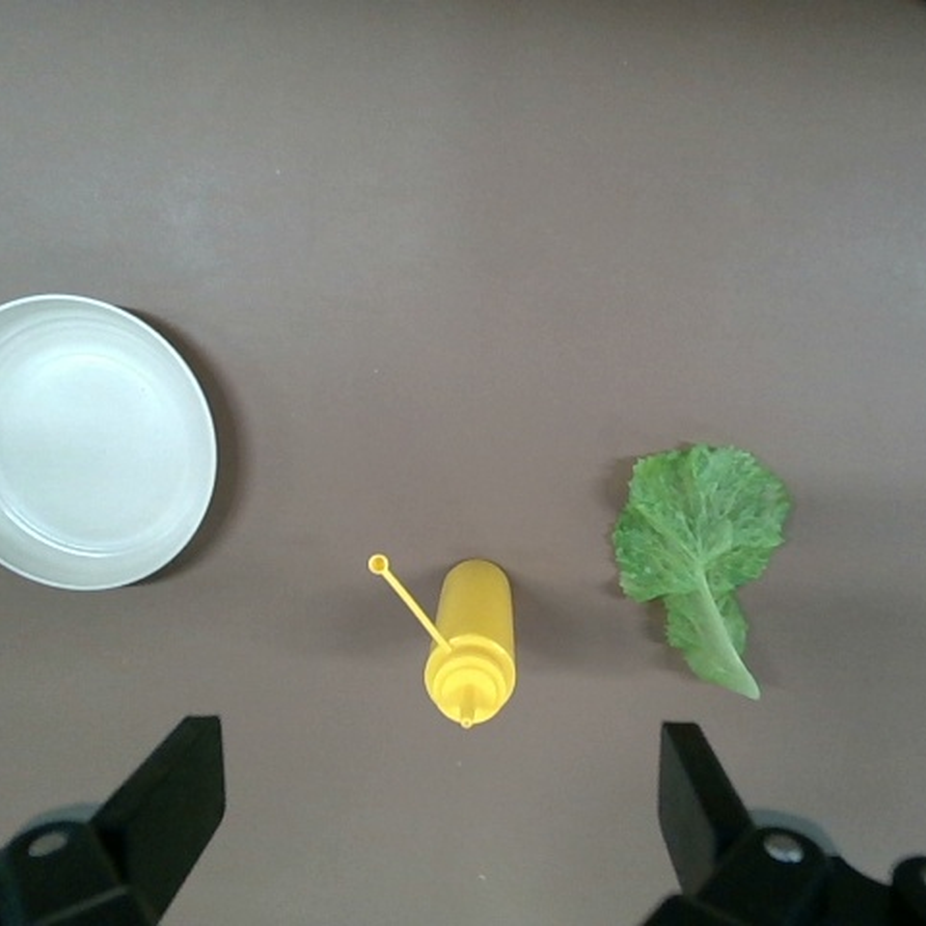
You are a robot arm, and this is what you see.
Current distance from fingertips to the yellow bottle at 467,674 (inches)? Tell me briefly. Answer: The distance separating the yellow bottle at 467,674 from the fingertips is 8.6 in.
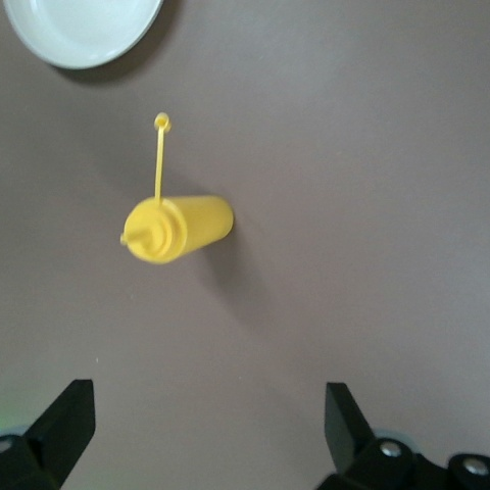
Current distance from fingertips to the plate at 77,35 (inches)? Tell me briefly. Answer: The distance separating the plate at 77,35 from the fingertips is 17.0 in.
